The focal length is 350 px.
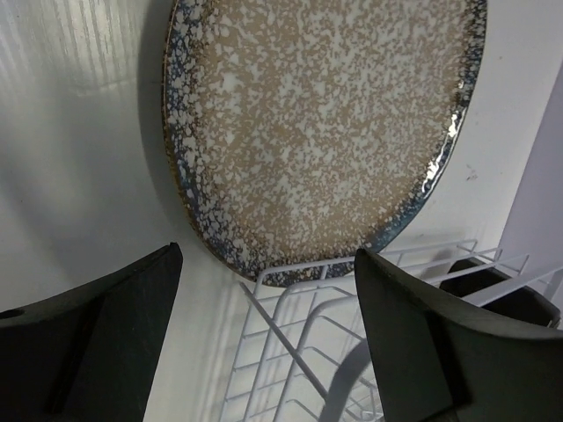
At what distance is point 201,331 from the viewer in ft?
0.804

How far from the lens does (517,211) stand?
1.807 feet

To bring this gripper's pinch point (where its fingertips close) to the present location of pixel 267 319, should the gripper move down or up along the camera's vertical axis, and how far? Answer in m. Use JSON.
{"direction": "down", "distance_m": 0.046}

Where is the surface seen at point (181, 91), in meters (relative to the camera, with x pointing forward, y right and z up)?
(0.156, -0.045, 0.055)

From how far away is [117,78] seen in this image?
0.154m

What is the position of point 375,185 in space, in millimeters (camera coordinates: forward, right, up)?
(289, 80, 23)

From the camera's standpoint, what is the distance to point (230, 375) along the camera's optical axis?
282mm

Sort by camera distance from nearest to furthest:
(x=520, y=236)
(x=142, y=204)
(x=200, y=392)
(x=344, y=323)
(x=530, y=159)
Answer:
(x=142, y=204) → (x=200, y=392) → (x=344, y=323) → (x=530, y=159) → (x=520, y=236)

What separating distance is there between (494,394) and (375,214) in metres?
0.252

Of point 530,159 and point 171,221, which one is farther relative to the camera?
point 530,159

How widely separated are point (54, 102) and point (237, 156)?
3.55 inches

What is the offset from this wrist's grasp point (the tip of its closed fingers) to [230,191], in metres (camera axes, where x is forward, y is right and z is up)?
(0.053, -0.024, 0.031)

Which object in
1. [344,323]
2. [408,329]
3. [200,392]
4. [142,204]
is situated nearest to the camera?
[408,329]

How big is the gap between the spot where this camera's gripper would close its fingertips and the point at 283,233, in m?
0.096

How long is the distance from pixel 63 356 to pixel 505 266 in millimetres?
682

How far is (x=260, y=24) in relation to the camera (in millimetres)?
178

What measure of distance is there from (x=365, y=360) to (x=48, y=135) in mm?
167

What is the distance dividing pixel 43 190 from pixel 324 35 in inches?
6.74

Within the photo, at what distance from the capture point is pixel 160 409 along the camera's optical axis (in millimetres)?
250

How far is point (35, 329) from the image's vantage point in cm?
6.3

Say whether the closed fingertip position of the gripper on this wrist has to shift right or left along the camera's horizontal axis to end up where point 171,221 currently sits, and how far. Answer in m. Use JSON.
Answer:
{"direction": "left", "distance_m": 0.057}

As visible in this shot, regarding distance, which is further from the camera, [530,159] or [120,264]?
[530,159]

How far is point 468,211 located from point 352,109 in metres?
0.300

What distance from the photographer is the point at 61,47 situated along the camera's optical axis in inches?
5.44

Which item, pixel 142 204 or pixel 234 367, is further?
pixel 234 367

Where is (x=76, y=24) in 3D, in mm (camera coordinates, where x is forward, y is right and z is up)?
(138, -83, 77)

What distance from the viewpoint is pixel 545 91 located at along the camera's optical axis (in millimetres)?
458
